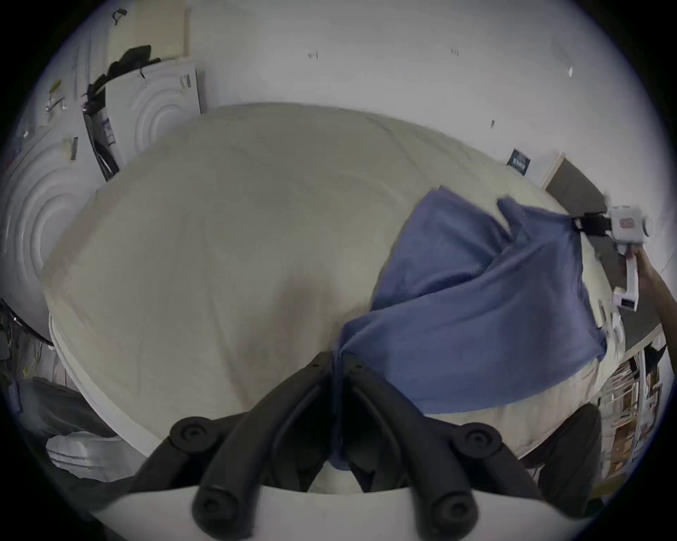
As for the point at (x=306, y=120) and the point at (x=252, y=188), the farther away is the point at (x=306, y=120).
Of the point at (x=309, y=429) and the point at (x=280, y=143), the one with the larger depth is the point at (x=280, y=143).
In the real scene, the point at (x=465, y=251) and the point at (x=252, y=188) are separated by 12.4 inches, point to point.
